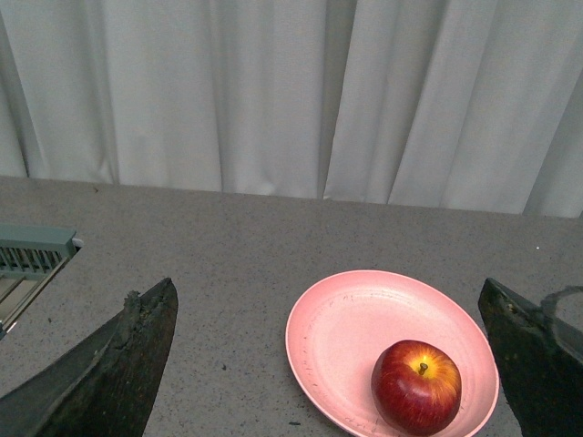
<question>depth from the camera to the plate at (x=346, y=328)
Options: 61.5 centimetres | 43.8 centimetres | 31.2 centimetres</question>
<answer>43.8 centimetres</answer>
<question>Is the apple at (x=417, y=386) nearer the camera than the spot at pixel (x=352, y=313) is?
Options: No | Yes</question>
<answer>Yes</answer>
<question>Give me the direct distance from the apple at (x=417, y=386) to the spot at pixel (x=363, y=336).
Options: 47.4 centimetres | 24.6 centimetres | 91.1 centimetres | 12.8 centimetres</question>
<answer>12.8 centimetres</answer>
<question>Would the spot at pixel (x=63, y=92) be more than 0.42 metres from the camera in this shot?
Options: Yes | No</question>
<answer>Yes</answer>
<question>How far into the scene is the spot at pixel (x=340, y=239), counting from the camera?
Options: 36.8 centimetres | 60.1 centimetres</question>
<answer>60.1 centimetres</answer>
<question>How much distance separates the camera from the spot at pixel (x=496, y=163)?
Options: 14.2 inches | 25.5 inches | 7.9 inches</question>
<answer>25.5 inches</answer>
